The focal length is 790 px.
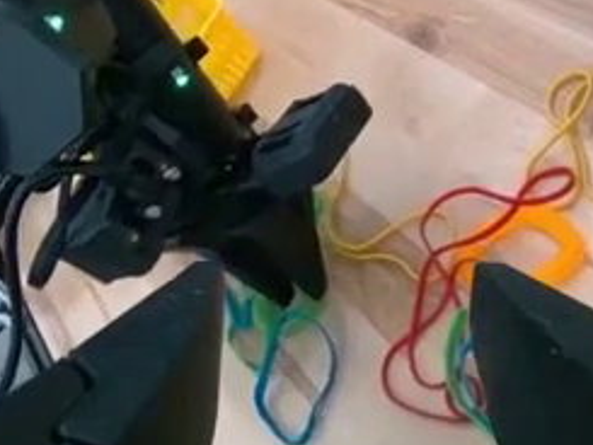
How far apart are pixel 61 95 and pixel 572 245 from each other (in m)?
0.23

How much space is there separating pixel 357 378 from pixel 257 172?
5.03 inches

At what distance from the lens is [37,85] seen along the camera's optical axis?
0.27 metres

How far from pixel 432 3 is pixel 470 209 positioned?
0.443 feet

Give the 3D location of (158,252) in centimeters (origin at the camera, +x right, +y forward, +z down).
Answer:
(-5.9, 33.6, 1.2)

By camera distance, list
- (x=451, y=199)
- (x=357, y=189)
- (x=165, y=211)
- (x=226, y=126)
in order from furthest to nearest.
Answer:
1. (x=357, y=189)
2. (x=451, y=199)
3. (x=226, y=126)
4. (x=165, y=211)

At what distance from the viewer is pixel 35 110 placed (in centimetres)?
27.4

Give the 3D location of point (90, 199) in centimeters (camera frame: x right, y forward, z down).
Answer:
(-8.8, 33.4, -1.0)

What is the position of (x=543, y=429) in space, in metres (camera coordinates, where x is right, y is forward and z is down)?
(0.026, 0.086, 0.022)

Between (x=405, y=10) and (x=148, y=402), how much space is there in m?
0.42

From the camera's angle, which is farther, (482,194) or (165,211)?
(482,194)

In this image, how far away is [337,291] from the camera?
427 mm

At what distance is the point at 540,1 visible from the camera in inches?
15.87

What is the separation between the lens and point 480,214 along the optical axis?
1.265ft

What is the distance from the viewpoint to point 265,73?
0.53 meters

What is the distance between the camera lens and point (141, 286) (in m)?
0.54

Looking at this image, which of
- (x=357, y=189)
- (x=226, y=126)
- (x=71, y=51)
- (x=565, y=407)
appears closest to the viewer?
(x=565, y=407)

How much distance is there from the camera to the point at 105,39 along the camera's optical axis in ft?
0.98

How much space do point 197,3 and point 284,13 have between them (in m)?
0.06

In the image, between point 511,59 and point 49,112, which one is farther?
point 511,59

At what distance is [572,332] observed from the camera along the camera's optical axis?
0.273 ft

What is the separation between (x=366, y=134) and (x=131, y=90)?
15.5 centimetres

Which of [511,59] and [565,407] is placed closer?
[565,407]
